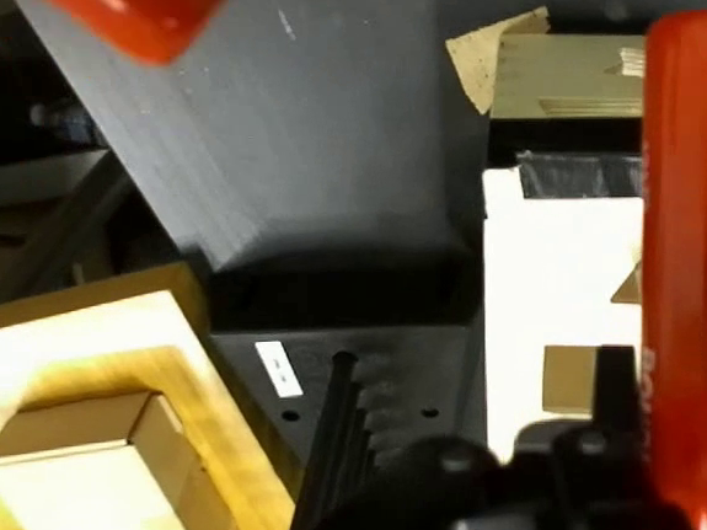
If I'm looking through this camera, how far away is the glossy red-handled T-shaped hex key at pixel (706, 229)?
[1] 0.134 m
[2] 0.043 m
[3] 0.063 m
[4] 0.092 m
[1] 0.134 m
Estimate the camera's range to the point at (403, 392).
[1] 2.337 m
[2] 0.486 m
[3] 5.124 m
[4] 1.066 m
[2] 0.486 m
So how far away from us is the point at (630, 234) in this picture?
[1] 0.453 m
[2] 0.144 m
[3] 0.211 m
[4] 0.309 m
[4] 0.309 m
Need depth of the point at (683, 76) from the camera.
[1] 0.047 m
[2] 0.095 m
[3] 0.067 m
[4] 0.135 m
[4] 0.135 m
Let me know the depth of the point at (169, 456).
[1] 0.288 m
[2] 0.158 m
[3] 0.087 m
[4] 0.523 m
[4] 0.523 m
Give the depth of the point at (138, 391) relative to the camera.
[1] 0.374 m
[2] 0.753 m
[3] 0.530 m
[3] 0.530 m
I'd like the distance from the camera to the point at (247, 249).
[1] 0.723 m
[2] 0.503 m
[2] 0.503 m
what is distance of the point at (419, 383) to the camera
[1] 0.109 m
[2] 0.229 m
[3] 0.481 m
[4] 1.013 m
[3] 0.481 m
